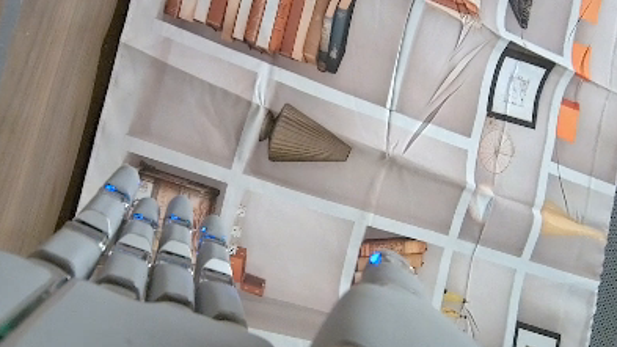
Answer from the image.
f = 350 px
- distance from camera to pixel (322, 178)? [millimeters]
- approx. 529 mm
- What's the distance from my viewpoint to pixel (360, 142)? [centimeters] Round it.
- approx. 54 cm
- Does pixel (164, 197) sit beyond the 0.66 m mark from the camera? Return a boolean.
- false
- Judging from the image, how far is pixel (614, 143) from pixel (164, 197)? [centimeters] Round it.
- approx. 77 cm
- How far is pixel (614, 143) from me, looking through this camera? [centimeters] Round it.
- approx. 73 cm
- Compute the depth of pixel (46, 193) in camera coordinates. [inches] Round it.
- approx. 13 in
